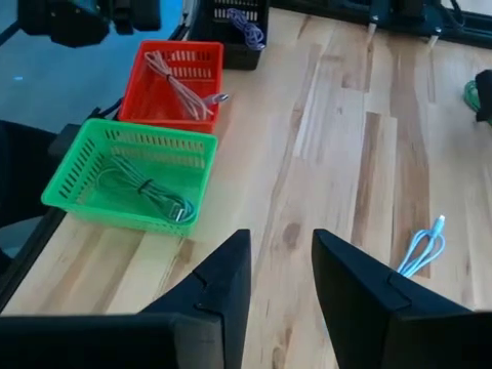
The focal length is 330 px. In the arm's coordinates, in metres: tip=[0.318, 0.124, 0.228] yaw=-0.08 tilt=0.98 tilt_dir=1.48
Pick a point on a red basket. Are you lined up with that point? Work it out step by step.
Red basket: pixel (151, 107)
Going straight down, the gripper lands at: (264, 358)
Gap right in the picture ≈ -0.152 m
Gap up in the picture ≈ 0.308 m
Picture right, in the arm's axes = (cos(yaw), sin(yaw)) = (cos(-0.08), sin(-0.08)) = (0.997, -0.080)
Picture up, in the arm's axes = (-sin(yaw), cos(yaw)) = (0.080, 0.997)
Move = gap right × picture right + gap up × picture up = -0.152 × (0.997, -0.080) + 0.308 × (0.080, 0.997) = (-0.127, 0.319) m
Target = tip + move = (0.318, 0.124) + (-0.127, 0.319) = (0.191, 0.443) m
Length of the move = √((-0.127)² + 0.319²) = 0.343 m
Lined up (within 0.02 m)? 0.343 ≥ 0.02, so no
